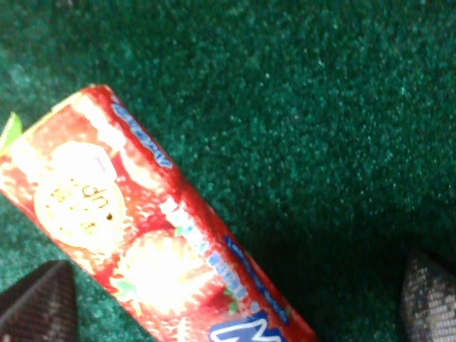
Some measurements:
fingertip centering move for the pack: 2.4 cm left and 2.4 cm up
